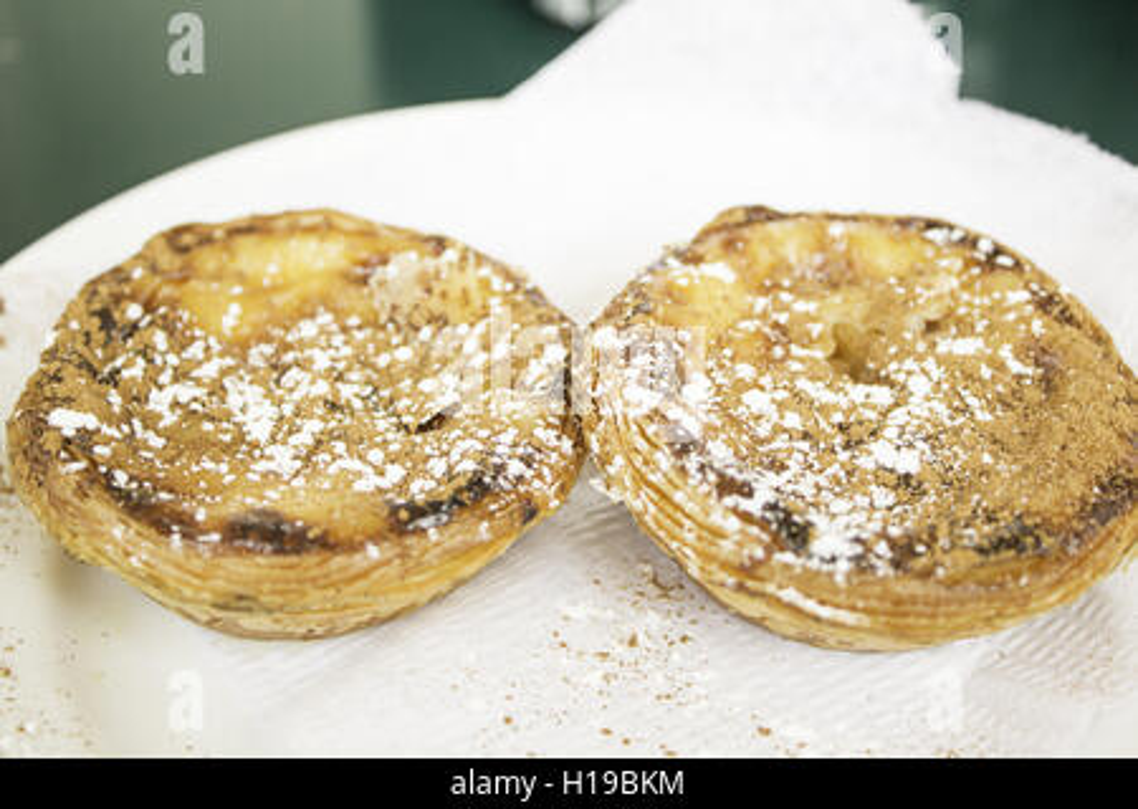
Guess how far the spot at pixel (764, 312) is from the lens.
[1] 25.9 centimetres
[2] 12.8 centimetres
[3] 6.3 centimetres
[1]
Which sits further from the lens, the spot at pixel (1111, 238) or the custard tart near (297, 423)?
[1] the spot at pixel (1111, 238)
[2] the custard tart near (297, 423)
[1]
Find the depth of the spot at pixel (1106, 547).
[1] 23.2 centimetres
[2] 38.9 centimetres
[1]
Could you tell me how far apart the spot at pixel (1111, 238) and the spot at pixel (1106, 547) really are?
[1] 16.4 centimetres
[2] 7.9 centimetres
[2]
